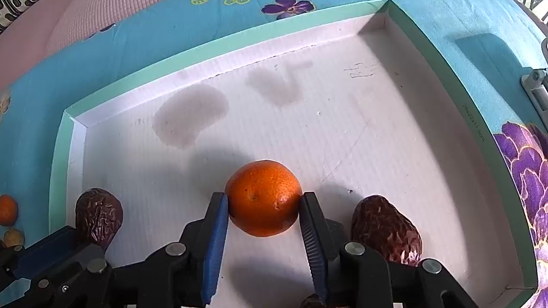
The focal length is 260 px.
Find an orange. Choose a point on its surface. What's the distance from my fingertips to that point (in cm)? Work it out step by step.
Where the fingertips would meet: at (262, 204), depth ≈ 12.9 cm
Orange: at (264, 198), depth ≈ 11.7 cm
Forward = object depth - fingertip depth = 11.7 - 12.9 = -1.2 cm
Right of the fingertips ≈ 0.0 cm
Down from the fingertips ≈ -0.7 cm
Straight-line distance = sqrt(forward^2 + right^2 + down^2) = sqrt((-1.2)^2 + 0.0^2 + (-0.7)^2) = 1.4 cm
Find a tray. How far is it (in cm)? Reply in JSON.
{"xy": [61, 163], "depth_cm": 16.8}
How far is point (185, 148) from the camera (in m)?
0.176
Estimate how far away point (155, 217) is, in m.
0.157
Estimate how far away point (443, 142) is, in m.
0.141
